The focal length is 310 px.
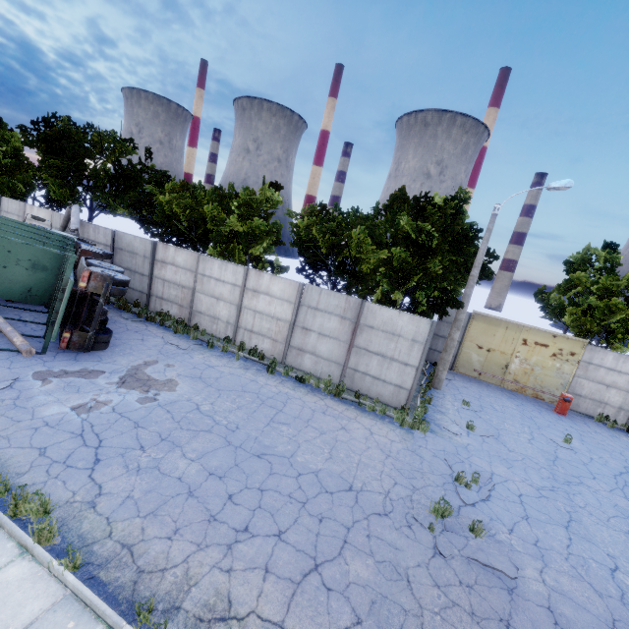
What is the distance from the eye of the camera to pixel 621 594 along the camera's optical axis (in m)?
6.41

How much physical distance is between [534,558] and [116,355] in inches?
518

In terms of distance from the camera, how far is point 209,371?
1174cm

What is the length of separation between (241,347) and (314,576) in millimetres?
9872

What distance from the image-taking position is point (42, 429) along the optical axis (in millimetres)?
7027

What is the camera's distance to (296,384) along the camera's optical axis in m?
12.3

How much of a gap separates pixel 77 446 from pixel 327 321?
8.95 metres

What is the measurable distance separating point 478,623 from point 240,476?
498cm

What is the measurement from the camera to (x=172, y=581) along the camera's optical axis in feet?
15.5

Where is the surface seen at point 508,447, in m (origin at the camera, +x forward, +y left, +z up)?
(11.41, -7.04, -4.83)

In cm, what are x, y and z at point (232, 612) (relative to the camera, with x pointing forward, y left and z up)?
(453, 118, -429)

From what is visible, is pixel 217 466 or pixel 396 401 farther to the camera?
pixel 396 401

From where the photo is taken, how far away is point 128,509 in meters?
5.68

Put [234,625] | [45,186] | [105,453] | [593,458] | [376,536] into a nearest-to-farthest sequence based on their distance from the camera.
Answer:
[234,625], [376,536], [105,453], [593,458], [45,186]

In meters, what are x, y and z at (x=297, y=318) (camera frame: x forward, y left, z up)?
(13.72, 0.75, -0.19)

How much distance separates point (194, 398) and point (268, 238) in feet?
28.2

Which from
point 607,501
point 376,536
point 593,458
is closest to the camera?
point 376,536

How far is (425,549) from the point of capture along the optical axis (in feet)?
20.8

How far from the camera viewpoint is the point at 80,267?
36.4 feet

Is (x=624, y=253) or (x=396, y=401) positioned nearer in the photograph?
(x=396, y=401)

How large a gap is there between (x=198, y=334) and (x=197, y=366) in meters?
2.82

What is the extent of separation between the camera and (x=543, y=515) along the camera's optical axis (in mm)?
8211

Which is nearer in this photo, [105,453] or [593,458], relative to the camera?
[105,453]
